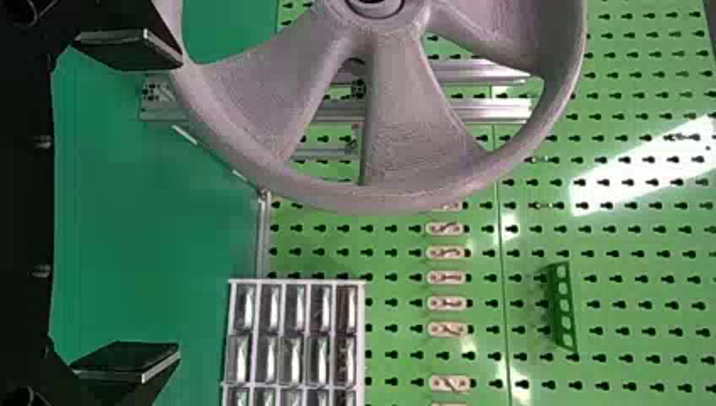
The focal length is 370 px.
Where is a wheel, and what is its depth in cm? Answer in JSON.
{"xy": [249, 95], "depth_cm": 24.4}
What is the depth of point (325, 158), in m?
0.549
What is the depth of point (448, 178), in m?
0.226
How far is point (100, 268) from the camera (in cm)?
32.9
